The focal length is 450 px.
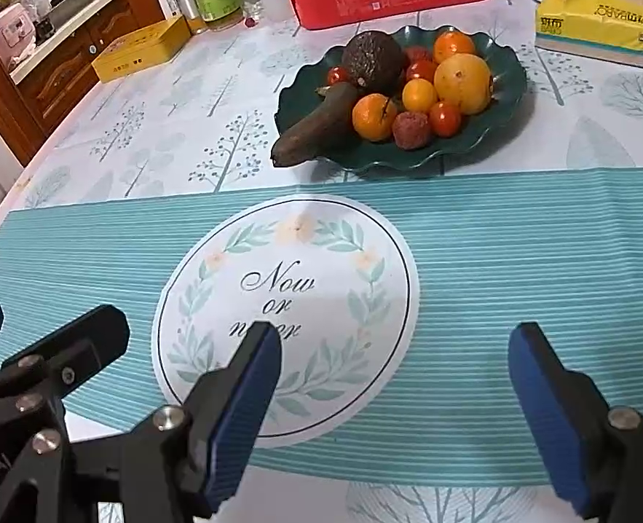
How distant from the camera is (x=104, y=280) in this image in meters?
0.386

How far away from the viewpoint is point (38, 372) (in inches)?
4.01

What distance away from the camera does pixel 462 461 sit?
0.695 feet

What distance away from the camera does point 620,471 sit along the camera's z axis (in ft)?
0.191

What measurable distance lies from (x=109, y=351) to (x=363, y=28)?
54.8cm

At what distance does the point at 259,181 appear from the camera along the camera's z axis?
15.75 inches

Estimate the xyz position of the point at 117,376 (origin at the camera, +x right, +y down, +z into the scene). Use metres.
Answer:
(-0.161, 0.092, 0.315)

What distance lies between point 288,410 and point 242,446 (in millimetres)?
183

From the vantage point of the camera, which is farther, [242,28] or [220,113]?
[242,28]

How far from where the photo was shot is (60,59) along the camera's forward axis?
1350 mm

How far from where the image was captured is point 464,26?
18.81 inches

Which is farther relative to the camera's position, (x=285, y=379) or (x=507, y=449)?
(x=285, y=379)

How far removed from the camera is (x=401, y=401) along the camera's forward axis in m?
0.243

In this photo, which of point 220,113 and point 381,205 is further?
point 220,113

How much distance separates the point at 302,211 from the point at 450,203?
118 mm

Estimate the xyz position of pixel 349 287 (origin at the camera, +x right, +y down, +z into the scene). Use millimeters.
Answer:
(19, 18, 302)

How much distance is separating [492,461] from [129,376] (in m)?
0.257
